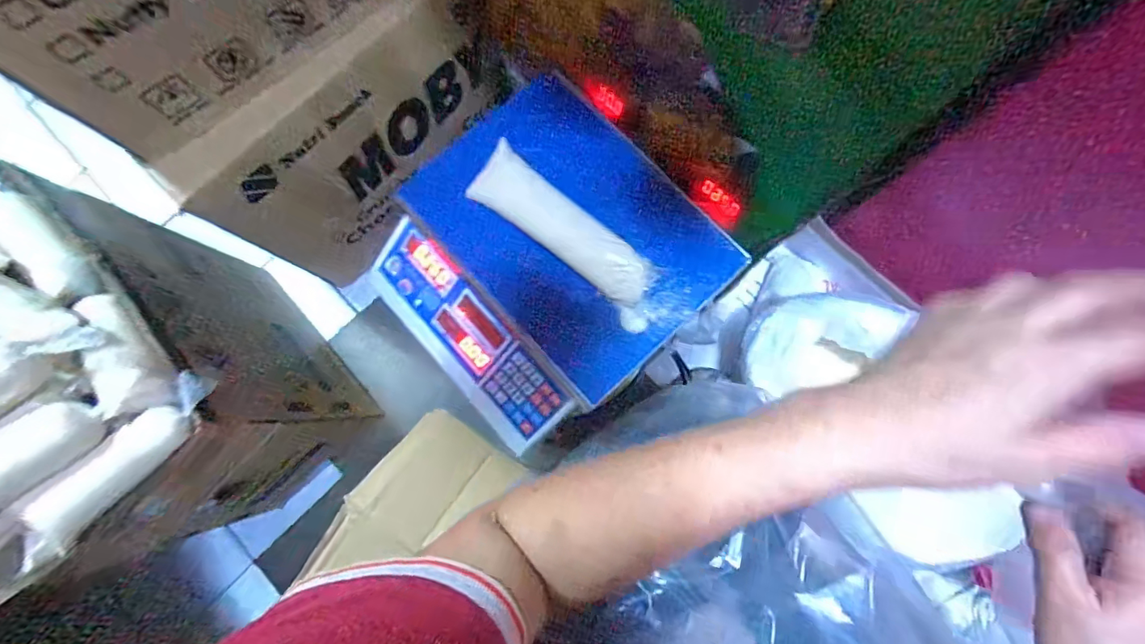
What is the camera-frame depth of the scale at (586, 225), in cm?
50.9
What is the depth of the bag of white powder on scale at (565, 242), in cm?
48.6
